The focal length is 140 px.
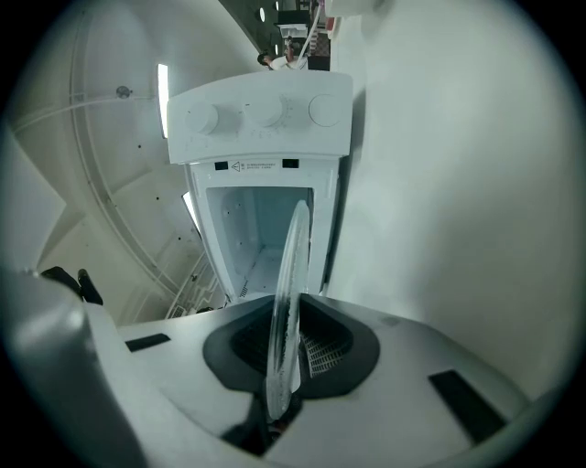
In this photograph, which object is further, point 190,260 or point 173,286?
point 190,260

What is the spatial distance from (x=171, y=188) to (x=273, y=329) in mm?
3670

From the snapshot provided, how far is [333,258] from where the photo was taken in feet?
0.865

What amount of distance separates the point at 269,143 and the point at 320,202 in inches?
4.19

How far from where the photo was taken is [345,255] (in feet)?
0.691

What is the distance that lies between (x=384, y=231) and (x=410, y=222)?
1.34 inches

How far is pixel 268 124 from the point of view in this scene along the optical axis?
126 mm

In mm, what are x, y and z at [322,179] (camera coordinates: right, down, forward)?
(37, -69, 184)

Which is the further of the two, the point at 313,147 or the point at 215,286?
the point at 215,286

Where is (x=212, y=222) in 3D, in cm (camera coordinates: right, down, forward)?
(-14.7, -1.2, 22.5)

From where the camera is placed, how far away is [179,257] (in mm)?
2623

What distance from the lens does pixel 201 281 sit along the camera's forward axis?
2781 mm

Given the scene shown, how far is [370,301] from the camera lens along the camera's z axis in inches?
4.90

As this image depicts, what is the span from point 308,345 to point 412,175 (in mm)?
150

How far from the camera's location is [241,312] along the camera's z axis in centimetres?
7.2

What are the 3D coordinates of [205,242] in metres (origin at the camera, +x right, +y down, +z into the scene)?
(-0.178, 0.026, 0.245)

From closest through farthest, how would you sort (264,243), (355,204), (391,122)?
(391,122)
(355,204)
(264,243)

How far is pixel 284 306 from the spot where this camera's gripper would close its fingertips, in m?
0.015

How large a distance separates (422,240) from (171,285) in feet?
11.697

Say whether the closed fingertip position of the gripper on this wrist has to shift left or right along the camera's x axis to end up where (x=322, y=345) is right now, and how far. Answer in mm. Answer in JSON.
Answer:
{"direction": "right", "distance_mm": 25}

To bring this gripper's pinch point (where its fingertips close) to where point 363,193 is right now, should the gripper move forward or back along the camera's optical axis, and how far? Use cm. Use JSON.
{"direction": "forward", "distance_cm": 4.8}

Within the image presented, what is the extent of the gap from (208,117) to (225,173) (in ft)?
0.266

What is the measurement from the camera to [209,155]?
146 mm

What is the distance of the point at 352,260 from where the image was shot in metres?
0.181

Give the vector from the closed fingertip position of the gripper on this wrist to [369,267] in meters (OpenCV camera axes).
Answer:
(0.086, -0.012, 0.029)

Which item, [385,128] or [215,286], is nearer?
[385,128]

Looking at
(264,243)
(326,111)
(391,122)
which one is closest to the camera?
(391,122)
